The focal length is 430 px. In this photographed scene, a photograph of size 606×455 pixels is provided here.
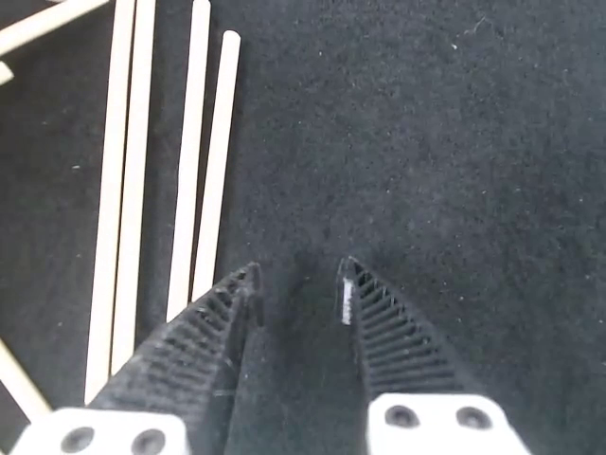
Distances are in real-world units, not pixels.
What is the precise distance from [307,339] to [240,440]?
0.128ft

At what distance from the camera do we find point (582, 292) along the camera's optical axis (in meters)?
0.15

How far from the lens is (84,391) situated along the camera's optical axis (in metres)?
0.14

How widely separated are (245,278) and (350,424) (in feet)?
0.21

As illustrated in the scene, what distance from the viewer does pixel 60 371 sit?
0.14 m

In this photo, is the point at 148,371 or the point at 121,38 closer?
the point at 148,371

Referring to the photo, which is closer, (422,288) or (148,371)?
(148,371)

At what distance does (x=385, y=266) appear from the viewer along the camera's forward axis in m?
0.15

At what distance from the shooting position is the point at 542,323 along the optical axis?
152 millimetres

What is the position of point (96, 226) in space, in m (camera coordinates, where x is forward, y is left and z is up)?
(0.148, 0.069, -0.002)

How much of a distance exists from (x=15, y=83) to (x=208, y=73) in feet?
0.22

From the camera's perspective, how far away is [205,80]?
0.16m

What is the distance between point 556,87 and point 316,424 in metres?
0.15

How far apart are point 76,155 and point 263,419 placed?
0.11m

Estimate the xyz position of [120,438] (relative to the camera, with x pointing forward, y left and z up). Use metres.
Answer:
(0.071, 0.029, -0.036)

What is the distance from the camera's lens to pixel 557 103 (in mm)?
162

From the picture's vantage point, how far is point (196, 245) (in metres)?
0.15

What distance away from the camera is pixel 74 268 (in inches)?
5.75

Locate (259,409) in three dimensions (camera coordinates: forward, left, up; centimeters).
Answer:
(14.4, 1.3, -6.3)

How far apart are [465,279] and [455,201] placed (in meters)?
0.03
